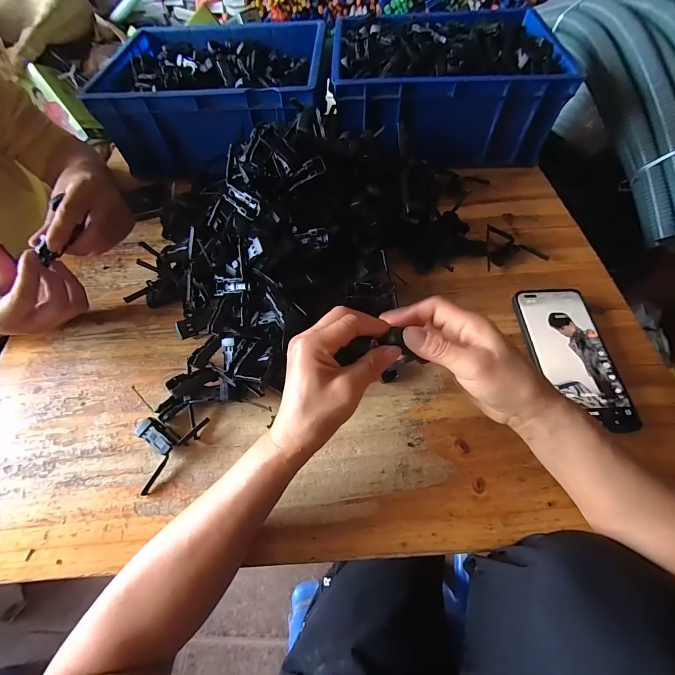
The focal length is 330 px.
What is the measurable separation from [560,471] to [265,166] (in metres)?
0.400

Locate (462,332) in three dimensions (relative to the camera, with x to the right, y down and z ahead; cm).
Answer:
(9.8, -0.4, 25.6)

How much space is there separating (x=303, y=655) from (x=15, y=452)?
1.223 feet

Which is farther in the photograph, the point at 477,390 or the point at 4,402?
the point at 4,402

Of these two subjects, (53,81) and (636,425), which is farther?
(53,81)

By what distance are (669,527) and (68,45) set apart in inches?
71.04

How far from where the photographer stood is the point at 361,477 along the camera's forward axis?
0.304 m

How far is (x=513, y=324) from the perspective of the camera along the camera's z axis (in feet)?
1.258

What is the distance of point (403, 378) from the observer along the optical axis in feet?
1.162

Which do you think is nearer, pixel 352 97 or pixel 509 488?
pixel 509 488

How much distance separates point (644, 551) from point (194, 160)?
0.682 metres

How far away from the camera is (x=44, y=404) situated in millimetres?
354

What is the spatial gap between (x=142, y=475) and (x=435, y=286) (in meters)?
0.384

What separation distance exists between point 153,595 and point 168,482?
0.349 feet

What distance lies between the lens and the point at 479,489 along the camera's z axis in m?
0.295

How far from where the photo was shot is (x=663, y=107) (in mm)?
504

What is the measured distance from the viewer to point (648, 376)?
1.133 ft

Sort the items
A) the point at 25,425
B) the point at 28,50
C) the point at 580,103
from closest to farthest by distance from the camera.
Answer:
the point at 25,425, the point at 580,103, the point at 28,50

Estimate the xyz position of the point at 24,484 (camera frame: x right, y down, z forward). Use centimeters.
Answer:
(-29.6, 13.9, 31.0)

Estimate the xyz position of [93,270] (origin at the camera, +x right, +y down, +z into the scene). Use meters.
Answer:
(-0.338, -0.092, 0.454)

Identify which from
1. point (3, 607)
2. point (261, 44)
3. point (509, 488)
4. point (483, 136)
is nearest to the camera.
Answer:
point (509, 488)

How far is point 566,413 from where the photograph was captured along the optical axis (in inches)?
8.95

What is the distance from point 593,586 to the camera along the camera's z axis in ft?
0.641
